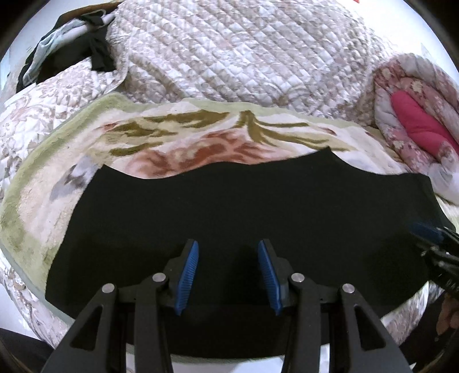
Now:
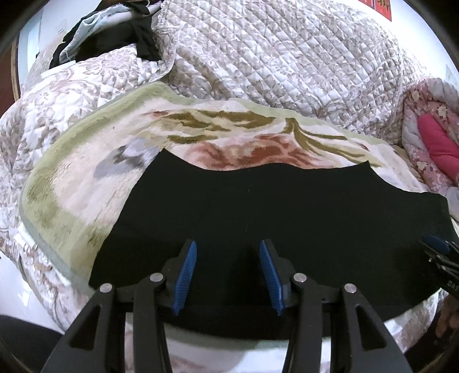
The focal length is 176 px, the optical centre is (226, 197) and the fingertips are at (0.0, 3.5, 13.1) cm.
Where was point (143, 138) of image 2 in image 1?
[89, 155]
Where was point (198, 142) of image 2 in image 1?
[141, 151]
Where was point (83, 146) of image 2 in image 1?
[41, 170]
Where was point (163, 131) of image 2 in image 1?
[107, 145]
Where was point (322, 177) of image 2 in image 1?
[273, 170]
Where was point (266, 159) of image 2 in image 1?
[206, 160]
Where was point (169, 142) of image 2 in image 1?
[110, 156]
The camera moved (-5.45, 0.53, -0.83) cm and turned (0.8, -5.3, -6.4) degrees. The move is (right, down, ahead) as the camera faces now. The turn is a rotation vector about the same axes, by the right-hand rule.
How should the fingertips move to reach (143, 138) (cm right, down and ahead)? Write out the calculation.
Match in image 1: (89, 155)
Lens distortion: too large to triangulate
Depth by eye ≈ 21.4 cm
Right of the camera ≈ -11.4 cm
Down from the camera ≈ -8.1 cm
From the fingertips = (right, down, depth) − fingertips = (-11.4, -8.1, 21.4) − (0.0, 3.5, 13.1) = (-11.4, -11.6, 8.3) cm
Between the fingers? no
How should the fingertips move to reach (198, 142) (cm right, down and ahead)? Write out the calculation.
Match in image 1: (141, 151)
Lens distortion: too large to triangulate
Depth by eye ≈ 25.2 cm
Right of the camera ≈ -4.2 cm
Down from the camera ≈ -8.1 cm
From the fingertips = (right, down, depth) − fingertips = (-4.2, -8.1, 25.2) − (0.0, 3.5, 13.1) = (-4.2, -11.6, 12.1) cm
Between the fingers? no
